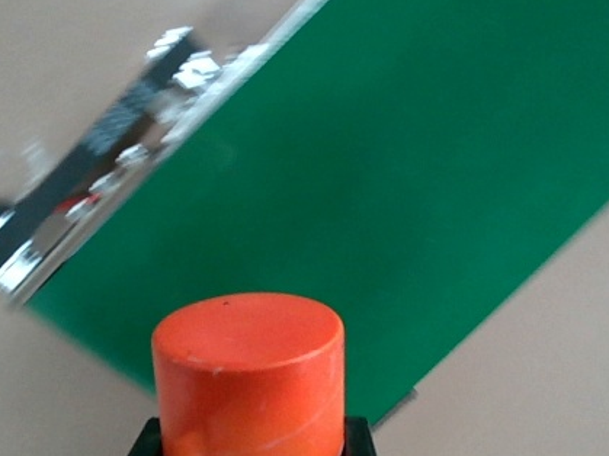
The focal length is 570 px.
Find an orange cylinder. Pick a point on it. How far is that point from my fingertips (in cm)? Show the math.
Where the fingertips would meet: at (258, 447), depth ≈ 16.4 cm
Orange cylinder: at (249, 365), depth ≈ 11.8 cm
Forward = object depth − fingertip depth = 11.8 − 16.4 = -4.6 cm
Right of the fingertips ≈ 0.1 cm
Down from the fingertips ≈ -3.5 cm
Straight-line distance = √(forward² + right² + down²) = √((-4.6)² + 0.1² + (-3.5)²) = 5.8 cm
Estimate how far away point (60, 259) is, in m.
0.21
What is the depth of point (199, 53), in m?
0.22
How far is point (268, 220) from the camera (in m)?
0.22
